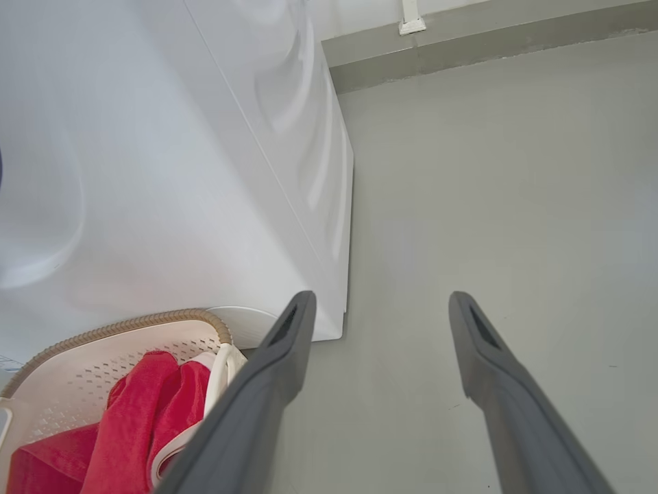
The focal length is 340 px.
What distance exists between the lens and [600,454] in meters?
0.262

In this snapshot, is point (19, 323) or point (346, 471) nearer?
point (346, 471)

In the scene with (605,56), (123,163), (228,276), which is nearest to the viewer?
(123,163)

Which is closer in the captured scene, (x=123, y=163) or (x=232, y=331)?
(x=123, y=163)

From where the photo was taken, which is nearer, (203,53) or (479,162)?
(203,53)

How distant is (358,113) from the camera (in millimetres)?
885

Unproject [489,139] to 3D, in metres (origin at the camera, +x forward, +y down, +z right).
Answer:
(0.638, -0.209, 0.311)

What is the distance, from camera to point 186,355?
424 mm

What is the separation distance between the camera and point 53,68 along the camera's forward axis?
0.206 m

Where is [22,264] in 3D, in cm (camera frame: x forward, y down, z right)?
(36.5, 1.8, -30.2)

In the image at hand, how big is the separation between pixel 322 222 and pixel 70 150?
23.9 cm

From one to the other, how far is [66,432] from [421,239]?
0.528 m

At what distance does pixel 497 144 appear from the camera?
620mm

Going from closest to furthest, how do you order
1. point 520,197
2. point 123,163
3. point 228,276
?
point 123,163 < point 228,276 < point 520,197

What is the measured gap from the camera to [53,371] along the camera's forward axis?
0.419m

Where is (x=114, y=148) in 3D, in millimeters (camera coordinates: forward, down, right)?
(239, -63, -137)

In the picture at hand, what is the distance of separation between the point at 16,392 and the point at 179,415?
0.677 feet

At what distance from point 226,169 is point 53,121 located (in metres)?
0.108

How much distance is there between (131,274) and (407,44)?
86.3 cm

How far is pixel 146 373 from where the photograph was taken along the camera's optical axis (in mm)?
358

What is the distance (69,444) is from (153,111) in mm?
404

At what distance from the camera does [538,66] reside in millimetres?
762

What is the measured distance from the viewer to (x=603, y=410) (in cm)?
28.6
